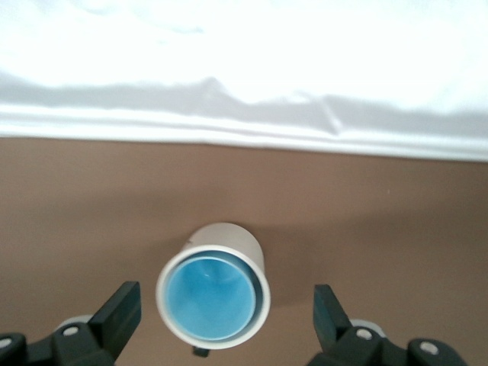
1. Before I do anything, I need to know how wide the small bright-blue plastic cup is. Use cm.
The small bright-blue plastic cup is approximately 7.7 cm in width.
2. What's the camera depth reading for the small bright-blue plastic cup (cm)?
The picture puts the small bright-blue plastic cup at a depth of 28.7 cm.
